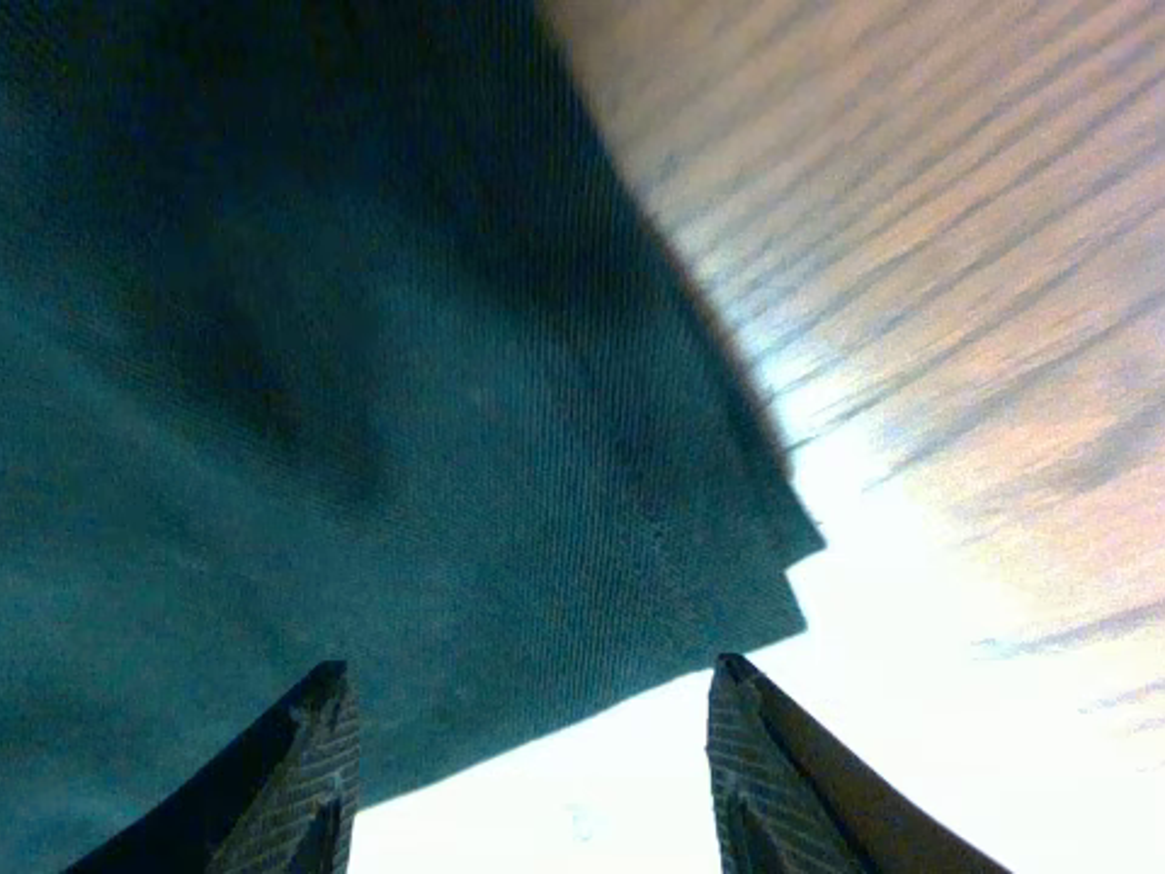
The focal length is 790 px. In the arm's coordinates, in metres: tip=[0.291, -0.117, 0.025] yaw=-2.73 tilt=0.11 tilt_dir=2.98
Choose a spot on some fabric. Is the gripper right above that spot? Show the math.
Fabric: pixel (251, 399)
Going straight down, the gripper lands at: (506, 539)
Error right in the picture ≈ -0.037 m
Error up in the picture ≈ 0.026 m
Picture right, in the arm's axes = (cos(yaw), sin(yaw)) = (cos(-2.73), sin(-2.73)) = (-0.916, -0.400)
Picture up, in the arm's axes = (-sin(yaw), cos(yaw)) = (0.400, -0.916)
Move = error right · picture right + error up · picture up = -0.037 · (-0.916, -0.400) + 0.026 · (0.400, -0.916) = (0.044, -0.009) m
Goal = tip + move = (0.291, -0.117) + (0.044, -0.009) = (0.335, -0.126) m
Distance to move = √(0.044² + (-0.009)²) = 0.045 m
Lined up (within 0.02 m)? 0.045 ≥ 0.02, so no
